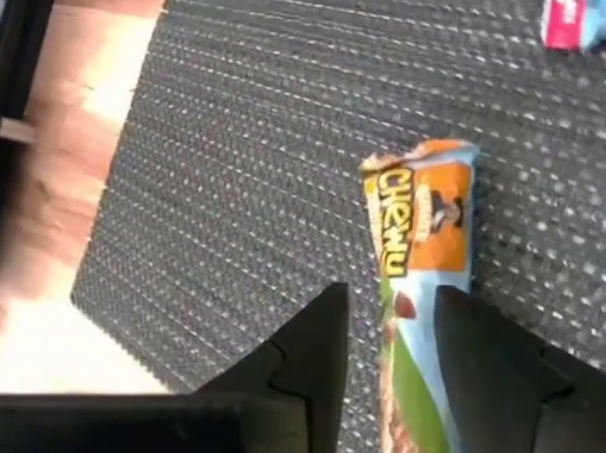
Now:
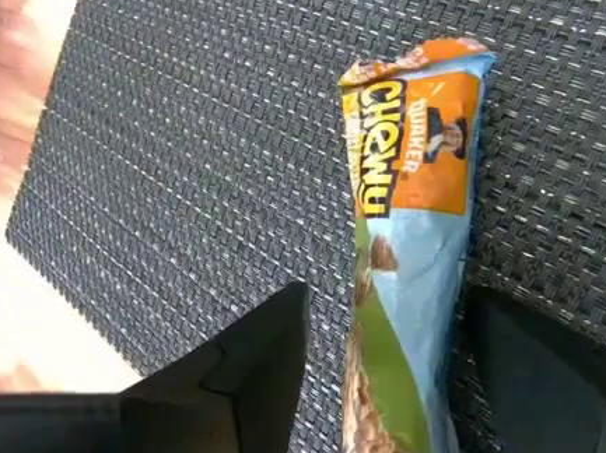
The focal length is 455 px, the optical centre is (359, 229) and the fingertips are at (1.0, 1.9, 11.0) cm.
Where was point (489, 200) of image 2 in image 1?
[486, 256]
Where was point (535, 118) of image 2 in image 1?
[518, 190]
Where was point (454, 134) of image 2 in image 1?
[452, 210]
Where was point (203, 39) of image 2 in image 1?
[243, 129]
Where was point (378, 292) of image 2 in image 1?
[402, 336]
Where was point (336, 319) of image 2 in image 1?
[368, 358]
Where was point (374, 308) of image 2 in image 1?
[400, 348]
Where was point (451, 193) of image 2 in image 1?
[454, 256]
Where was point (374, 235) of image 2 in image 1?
[396, 291]
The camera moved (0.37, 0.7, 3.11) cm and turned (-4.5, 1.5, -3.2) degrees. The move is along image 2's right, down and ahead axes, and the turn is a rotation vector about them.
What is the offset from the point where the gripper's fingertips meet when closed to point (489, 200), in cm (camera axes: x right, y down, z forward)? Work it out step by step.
Same point in image 1: (486, 256)
Lens distortion: small
Without the rotation = (486, 256) rotated by (4.5, -1.5, 3.2) degrees = (472, 227)
Parallax in y = 227 - 200 = 27 px
Pixels from centre = 227 - 229 = -2 px
Depth = (focal length · move down - pixels from centre · move ahead) / parallax = (455 · 0.7 - (-2) · 3.11) / 27 = (318.5 - (-6.22)) / 27 = 324.72 / 27 = 12.0 cm
Right of the camera = (x - centre x) · depth / focal length = (489 - 359) · 12.0 / 455 = 3.4 cm
Down from the camera = (y - centre y) · depth / focal length = (200 - 229) · 12.0 / 455 = -0.8 cm
From the fingertips = (right, down, depth) - fingertips = (3.4, -0.8, 12.0) - (1.0, 1.9, 11.0) = (2.4, -2.7, 1.0) cm
Between the fingers? no
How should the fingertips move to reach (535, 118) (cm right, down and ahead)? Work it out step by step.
Same point in image 1: (518, 190)
Lens distortion: small
Without the rotation = (518, 190) rotated by (4.5, -1.5, 3.2) degrees = (509, 163)
Parallax in y = 163 - 118 = 45 px
Pixels from centre = 163 - 229 = -66 px
Depth = (focal length · move down - pixels from centre · move ahead) / parallax = (455 · 0.7 - (-66) · 3.11) / 45 = (318.5 - (-205.26)) / 45 = 523.76 / 45 = 11.6 cm
Right of the camera = (x - centre x) · depth / focal length = (535 - 359) · 11.6 / 455 = 4.5 cm
Down from the camera = (y - centre y) · depth / focal length = (118 - 229) · 11.6 / 455 = -2.8 cm
From the fingertips = (right, down, depth) - fingertips = (4.5, -2.8, 11.6) - (1.0, 1.9, 11.0) = (3.5, -4.7, 0.6) cm
Between the fingers? no
